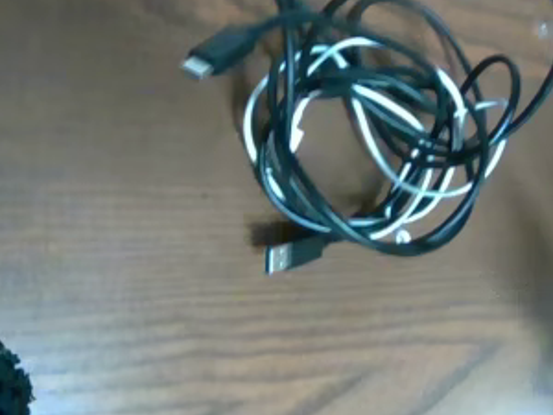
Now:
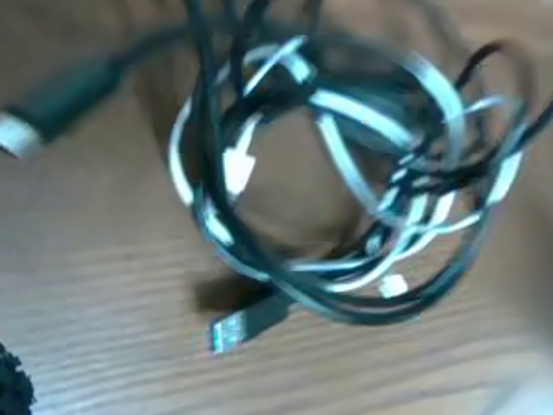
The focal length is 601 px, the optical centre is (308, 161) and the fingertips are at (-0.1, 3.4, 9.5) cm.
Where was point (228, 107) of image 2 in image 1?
[296, 83]
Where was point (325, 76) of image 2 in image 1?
[361, 73]
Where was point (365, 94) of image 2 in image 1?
[392, 89]
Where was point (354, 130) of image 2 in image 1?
[383, 116]
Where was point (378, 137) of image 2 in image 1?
[401, 123]
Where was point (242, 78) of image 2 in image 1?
[306, 64]
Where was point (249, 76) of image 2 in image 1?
[310, 64]
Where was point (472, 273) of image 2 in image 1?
[465, 235]
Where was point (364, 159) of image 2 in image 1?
[386, 141]
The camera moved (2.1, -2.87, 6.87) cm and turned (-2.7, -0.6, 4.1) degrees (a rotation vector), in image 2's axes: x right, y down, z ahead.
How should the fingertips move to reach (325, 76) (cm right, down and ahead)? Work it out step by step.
In image 1: (361, 73)
Lens distortion: small
Without the rotation = (361, 73) rotated by (2.7, 0.6, -4.1) degrees = (360, 40)
Parallax in y = 40 - 76 = -36 px
Pixels from centre = 40 - 161 = -121 px
Depth = (focal length * move down - pixels from centre * move ahead) / parallax = (601 * (-2.87) - (-121) * 6.87) / (-36) = (-1724.87 - (-831.27)) / (-36) = -893.6 / (-36) = 24.8 cm
Right of the camera = (x - centre x) * depth / focal length = (325 - 308) * 24.8 / 601 = 0.7 cm
Down from the camera = (y - centre y) * depth / focal length = (76 - 161) * 24.8 / 601 = -3.5 cm
Offset = (right, down, depth) - fingertips = (0.7, -3.5, 24.8) - (-0.1, 3.4, 9.5) = (0.8, -6.9, 15.3) cm
Between the fingers? no
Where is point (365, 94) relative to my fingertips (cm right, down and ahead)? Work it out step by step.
In image 1: (392, 89)
Lens distortion: small
Without the rotation = (392, 89) rotated by (2.7, 0.6, -4.1) degrees = (393, 54)
Parallax in y = 54 - 94 = -40 px
Pixels from centre = 54 - 161 = -107 px
Depth = (focal length * move down - pixels from centre * move ahead) / parallax = (601 * (-2.87) - (-107) * 6.87) / (-40) = (-1724.87 - (-735.09)) / (-40) = -989.78 / (-40) = 24.7 cm
Right of the camera = (x - centre x) * depth / focal length = (365 - 308) * 24.7 / 601 = 2.3 cm
Down from the camera = (y - centre y) * depth / focal length = (94 - 161) * 24.7 / 601 = -2.8 cm
Offset = (right, down, depth) - fingertips = (2.3, -2.8, 24.7) - (-0.1, 3.4, 9.5) = (2.4, -6.2, 15.2) cm
Between the fingers? no
